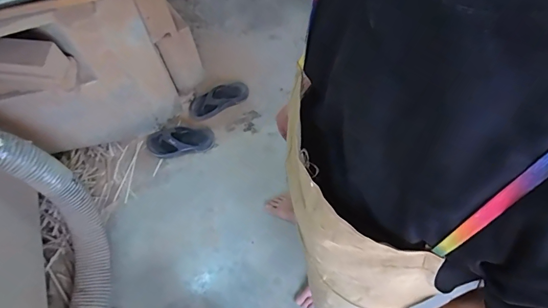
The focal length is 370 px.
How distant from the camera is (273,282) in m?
1.383

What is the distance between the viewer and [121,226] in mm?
1494

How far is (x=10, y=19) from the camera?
102.3 centimetres

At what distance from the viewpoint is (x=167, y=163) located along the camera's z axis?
1.624 meters

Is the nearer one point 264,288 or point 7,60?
point 7,60

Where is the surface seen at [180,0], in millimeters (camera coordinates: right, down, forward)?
(-527, -869, 2104)

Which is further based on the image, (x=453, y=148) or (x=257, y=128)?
(x=257, y=128)

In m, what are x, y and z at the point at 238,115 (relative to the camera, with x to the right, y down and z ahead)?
(-0.164, -0.177, 1.718)

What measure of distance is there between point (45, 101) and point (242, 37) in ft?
3.245

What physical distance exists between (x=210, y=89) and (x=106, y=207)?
27.44 inches

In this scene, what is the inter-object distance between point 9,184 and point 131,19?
780mm

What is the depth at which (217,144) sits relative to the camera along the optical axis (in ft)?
5.441

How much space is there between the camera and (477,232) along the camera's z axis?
8.39 inches

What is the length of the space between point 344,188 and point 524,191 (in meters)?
0.147

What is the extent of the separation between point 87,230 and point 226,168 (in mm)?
577

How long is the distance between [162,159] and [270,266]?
66.2 cm

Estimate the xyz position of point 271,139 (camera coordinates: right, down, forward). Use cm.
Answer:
(-1.0, -6.7, 167.2)

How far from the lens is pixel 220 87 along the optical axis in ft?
5.735

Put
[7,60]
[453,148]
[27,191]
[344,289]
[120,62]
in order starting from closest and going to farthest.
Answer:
[453,148]
[344,289]
[7,60]
[120,62]
[27,191]

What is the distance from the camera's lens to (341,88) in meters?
0.269

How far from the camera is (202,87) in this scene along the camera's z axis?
1.761 meters

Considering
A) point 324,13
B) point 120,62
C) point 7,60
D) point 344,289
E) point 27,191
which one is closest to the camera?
point 324,13

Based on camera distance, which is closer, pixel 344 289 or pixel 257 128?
pixel 344 289
